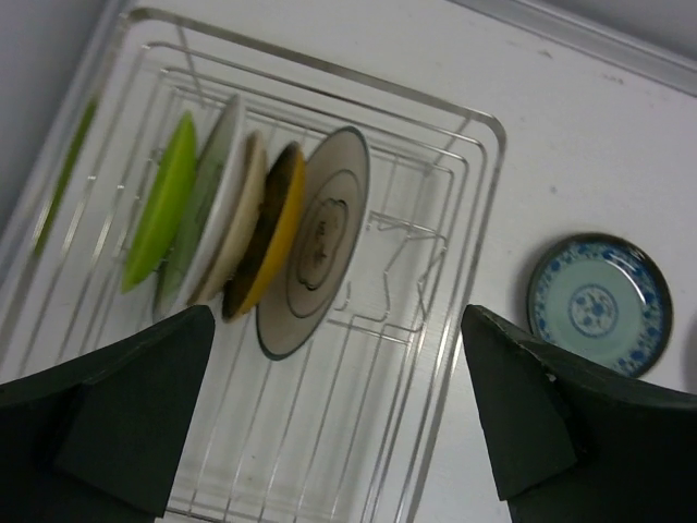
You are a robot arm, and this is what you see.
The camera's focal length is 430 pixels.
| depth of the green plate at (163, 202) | 27.2 centimeters |
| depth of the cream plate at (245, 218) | 27.0 centimeters |
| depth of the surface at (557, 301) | 41.8 centimeters |
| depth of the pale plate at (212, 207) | 24.6 centimeters |
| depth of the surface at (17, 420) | 6.5 centimeters |
